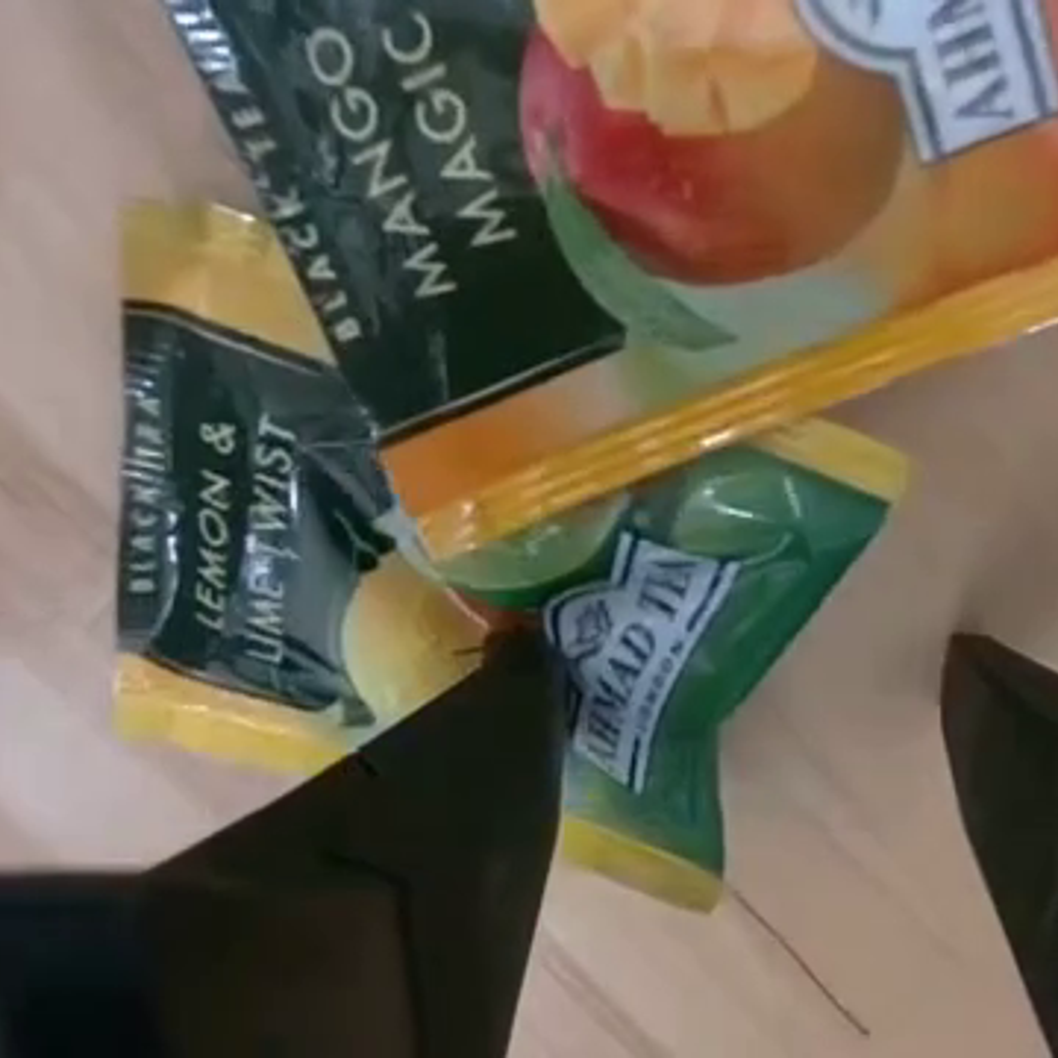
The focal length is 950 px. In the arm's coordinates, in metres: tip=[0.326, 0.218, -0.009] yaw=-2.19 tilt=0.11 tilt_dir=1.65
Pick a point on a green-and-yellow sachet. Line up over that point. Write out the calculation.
Green-and-yellow sachet: pixel (680, 653)
Where the gripper would land: (766, 681)
Offset right in the picture ≈ -0.009 m
Offset up in the picture ≈ 0.011 m
Picture right, in the arm's axes = (cos(yaw), sin(yaw)) = (cos(-2.19), sin(-2.19)) = (-0.580, -0.814)
Picture up, in the arm's axes = (-sin(yaw), cos(yaw)) = (0.814, -0.580)
Move = offset right · picture right + offset up · picture up = -0.009 · (-0.580, -0.814) + 0.011 · (0.814, -0.580) = (0.014, 0.001) m
Goal = tip + move = (0.326, 0.218) + (0.014, 0.001) = (0.340, 0.219) m
Length of the move = √(0.014² + 0.001²) = 0.014 m
Lined up before the move (within 0.02 m)? 0.014 < 0.02, so yes
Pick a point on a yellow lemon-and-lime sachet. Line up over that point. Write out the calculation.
Yellow lemon-and-lime sachet: pixel (224, 559)
Where the gripper would land: (766, 681)
Offset right in the picture ≈ -0.056 m
Offset up in the picture ≈ 0.018 m
Picture right, in the arm's axes = (cos(yaw), sin(yaw)) = (cos(-2.19), sin(-2.19)) = (-0.580, -0.814)
Picture up, in the arm's axes = (-sin(yaw), cos(yaw)) = (0.814, -0.580)
Move = offset right · picture right + offset up · picture up = -0.056 · (-0.580, -0.814) + 0.018 · (0.814, -0.580) = (0.047, 0.035) m
Goal = tip + move = (0.326, 0.218) + (0.047, 0.035) = (0.373, 0.253) m
Length of the move = √(0.047² + 0.035²) = 0.059 m
Lined up before the move (within 0.02 m)? 0.059 ≥ 0.02, so no
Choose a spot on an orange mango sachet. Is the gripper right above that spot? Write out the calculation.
Orange mango sachet: pixel (768, 204)
Where the gripper would land: (766, 681)
Offset right in the picture ≈ -0.002 m
Offset up in the picture ≈ 0.053 m
Picture right, in the arm's axes = (cos(yaw), sin(yaw)) = (cos(-2.19), sin(-2.19)) = (-0.580, -0.814)
Picture up, in the arm's axes = (-sin(yaw), cos(yaw)) = (0.814, -0.580)
Move = offset right · picture right + offset up · picture up = -0.002 · (-0.580, -0.814) + 0.053 · (0.814, -0.580) = (0.044, -0.029) m
Goal = tip + move = (0.326, 0.218) + (0.044, -0.029) = (0.370, 0.189) m
Length of the move = √(0.044² + (-0.029)²) = 0.053 m
Lined up (within 0.02 m)? 0.053 ≥ 0.02, so no
